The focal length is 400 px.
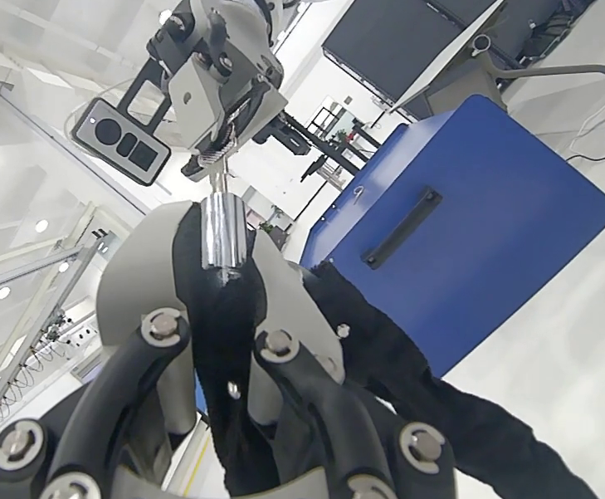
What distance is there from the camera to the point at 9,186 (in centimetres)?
478.6

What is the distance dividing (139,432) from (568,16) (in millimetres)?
4660

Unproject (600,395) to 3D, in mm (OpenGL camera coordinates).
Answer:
(254, -125, -378)

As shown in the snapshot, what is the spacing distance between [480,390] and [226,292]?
0.481 metres

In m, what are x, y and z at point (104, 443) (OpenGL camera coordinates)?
(-0.034, -0.034, -0.063)

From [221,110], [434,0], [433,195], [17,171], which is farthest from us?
[17,171]

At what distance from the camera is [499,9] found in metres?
2.071

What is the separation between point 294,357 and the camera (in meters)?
0.088

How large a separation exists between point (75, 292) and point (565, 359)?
759.9 cm

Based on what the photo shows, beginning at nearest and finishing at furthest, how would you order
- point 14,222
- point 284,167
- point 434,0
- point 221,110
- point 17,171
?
point 221,110 → point 434,0 → point 17,171 → point 14,222 → point 284,167

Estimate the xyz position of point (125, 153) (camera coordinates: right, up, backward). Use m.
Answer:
(-0.124, 0.068, -0.262)

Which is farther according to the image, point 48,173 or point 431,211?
point 48,173

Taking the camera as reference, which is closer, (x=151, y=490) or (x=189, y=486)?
(x=151, y=490)

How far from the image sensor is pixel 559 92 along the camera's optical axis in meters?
2.864

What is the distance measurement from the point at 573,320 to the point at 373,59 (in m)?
3.874

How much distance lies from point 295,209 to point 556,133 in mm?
5525

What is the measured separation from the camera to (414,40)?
12.452ft

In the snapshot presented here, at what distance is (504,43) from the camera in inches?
148.80

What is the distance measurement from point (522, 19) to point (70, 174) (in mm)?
5529

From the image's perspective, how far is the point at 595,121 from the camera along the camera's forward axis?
2.175 meters

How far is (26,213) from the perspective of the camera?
5.307 m

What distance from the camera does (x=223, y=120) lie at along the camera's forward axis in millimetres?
173
